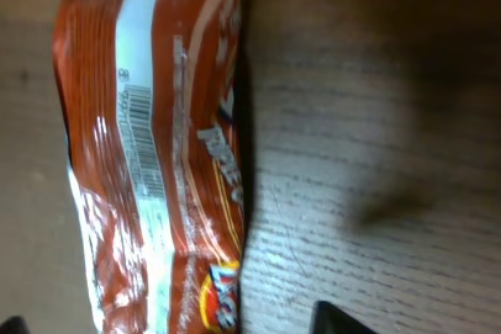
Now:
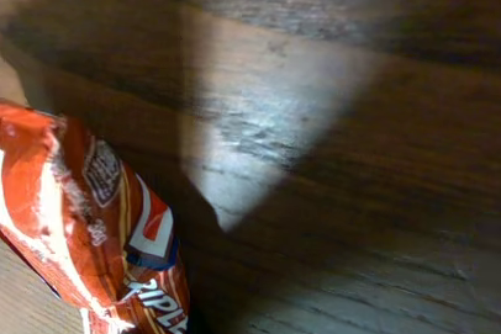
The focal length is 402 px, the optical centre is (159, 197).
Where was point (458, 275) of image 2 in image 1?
[307, 89]
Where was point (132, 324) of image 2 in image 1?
moved
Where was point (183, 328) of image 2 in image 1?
on the gripper
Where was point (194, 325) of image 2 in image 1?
on the gripper
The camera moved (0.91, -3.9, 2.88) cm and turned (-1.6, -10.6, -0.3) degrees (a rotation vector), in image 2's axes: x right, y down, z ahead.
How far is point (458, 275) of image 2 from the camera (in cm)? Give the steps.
Same point in image 1: (307, 89)
Lens distortion: small
Without the rotation = (307, 89) rotated by (1.6, 10.6, 0.3) degrees = (401, 67)
Disparity in y = 67 − 275 = -208 px
Pixels from centre = 67 − 197 = -130 px
Depth = (focal length × move down − pixels from centre × move ahead) / disparity = (402 × (-3.9) − (-130) × 2.88) / (-208) = (-1567.8 − (-374.4)) / (-208) = -1193.4 / (-208) = 5.7 cm
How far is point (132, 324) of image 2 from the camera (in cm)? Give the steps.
Same point in image 1: it moved, so can't triangulate
Depth by eye ≈ 7.3 cm
